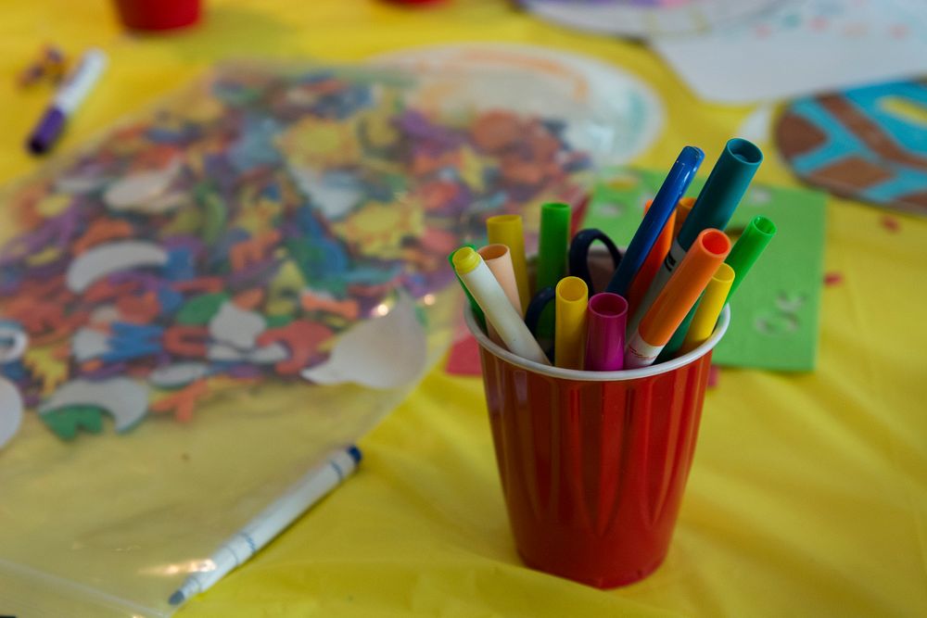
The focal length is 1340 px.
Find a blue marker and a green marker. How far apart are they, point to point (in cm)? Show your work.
Blue marker: at (707, 210), depth: about 55.1 cm
Green marker: at (552, 256), depth: about 59.5 cm
Difference in the image plane: about 6.3 cm
Depth difference = 59.5 - 55.1 = 4.4 cm
Distance = sqrt(difference in the image plane^2 + depth difference^2) = sqrt(6.3^2 + 4.4^2) = 7.7 cm
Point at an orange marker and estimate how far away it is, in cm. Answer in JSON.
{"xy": [677, 298], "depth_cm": 53.7}
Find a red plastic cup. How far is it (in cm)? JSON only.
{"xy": [593, 457], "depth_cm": 58.5}
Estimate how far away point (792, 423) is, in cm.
71.8
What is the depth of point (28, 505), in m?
0.687
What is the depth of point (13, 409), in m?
0.751
